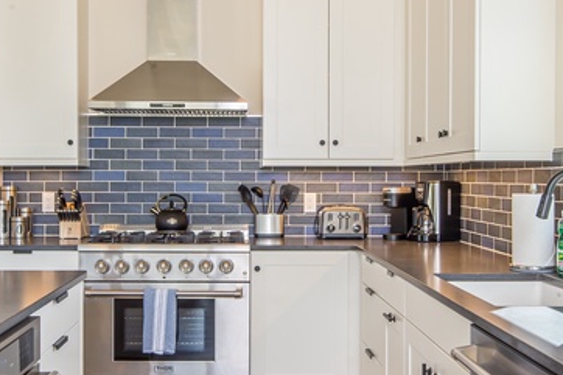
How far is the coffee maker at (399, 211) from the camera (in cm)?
421.1
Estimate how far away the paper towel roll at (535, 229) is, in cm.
261.1
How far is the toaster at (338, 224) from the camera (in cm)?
422.3
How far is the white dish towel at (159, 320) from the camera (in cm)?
371.3
